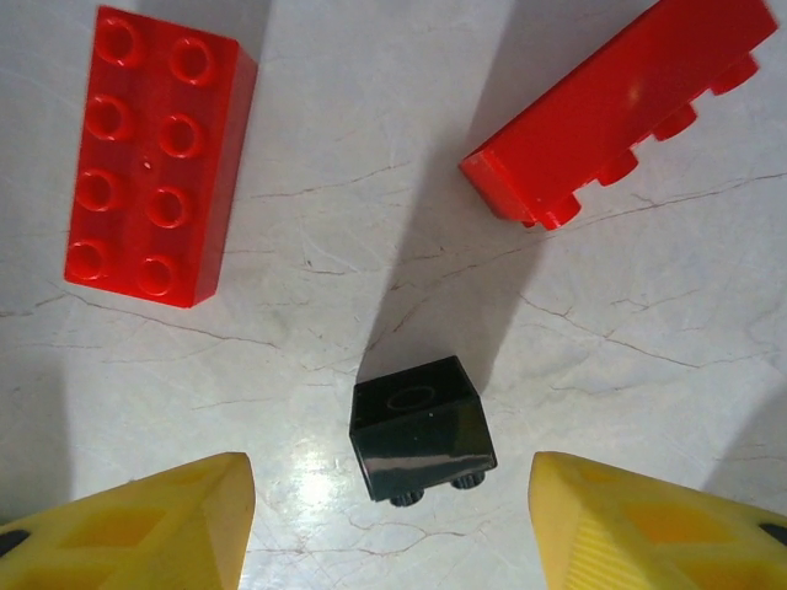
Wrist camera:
<question>If the gripper is at the image centre, which way, left or right, must it move in the image to reach the tipped red brick at (627, 111)?</question>
<answer>Right</answer>
<question>Suppose the picture is reflected across a vertical line. Would the flat red brick at (154, 153) then sit to the left or right of the small black brick at (421, 425)?</question>
<answer>Right</answer>
<question>If a caption for this image read 'the flat red brick at (154, 153) is on the right, the tipped red brick at (627, 111) is on the left', would the caption contain an error?</question>
<answer>Yes</answer>
